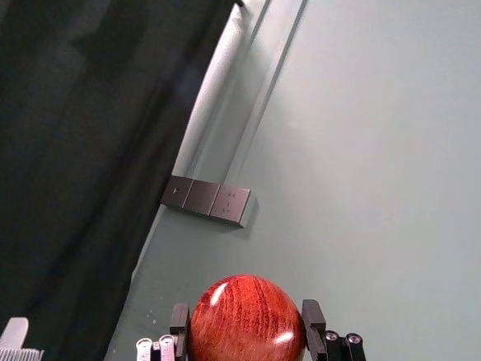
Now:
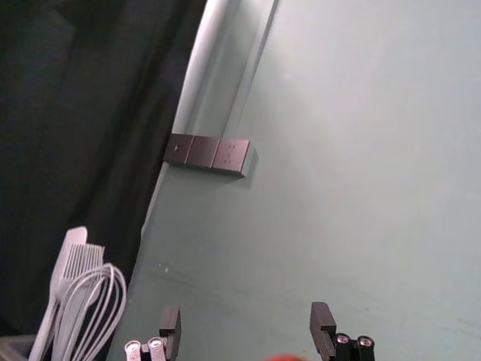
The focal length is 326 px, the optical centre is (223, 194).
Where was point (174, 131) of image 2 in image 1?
[173, 174]
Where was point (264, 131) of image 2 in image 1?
[266, 180]
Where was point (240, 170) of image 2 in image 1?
[238, 220]
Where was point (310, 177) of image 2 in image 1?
[311, 235]
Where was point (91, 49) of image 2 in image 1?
[95, 89]
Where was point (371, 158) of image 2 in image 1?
[378, 220]
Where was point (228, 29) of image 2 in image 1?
[237, 73]
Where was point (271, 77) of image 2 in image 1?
[276, 124]
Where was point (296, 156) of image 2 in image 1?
[297, 210]
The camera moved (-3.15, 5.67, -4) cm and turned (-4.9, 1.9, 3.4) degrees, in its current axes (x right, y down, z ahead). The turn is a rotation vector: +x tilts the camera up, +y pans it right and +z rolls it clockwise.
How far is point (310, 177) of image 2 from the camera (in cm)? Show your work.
In image 1: (311, 235)
Lens distortion: small
Without the rotation = (311, 235) rotated by (4.9, -1.9, -3.4) degrees = (300, 202)
Disparity in y = 202 - 177 = 25 px
Pixels from centre = 202 - 194 = 8 px
Depth = (focal length × move down - pixels from centre × move ahead) / disparity = (326 × 5.67 - 8 × (-4)) / 25 = (1848.42 - (-32)) / 25 = 1880.42 / 25 = 75.2 cm
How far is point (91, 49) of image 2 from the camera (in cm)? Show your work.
In image 1: (95, 89)
Lens distortion: small
Without the rotation = (95, 89) rotated by (4.9, -1.9, -3.4) degrees = (71, 64)
Disparity in x = 71 - 91 = -20 px
Pixels from centre = 71 - 223 = -152 px
Depth = (focal length × move right - pixels from centre × move ahead) / disparity = (326 × (-3.15) - (-152) × (-4)) / (-20) = (-1026.9 - 608) / (-20) = -1634.9 / (-20) = 81.7 cm
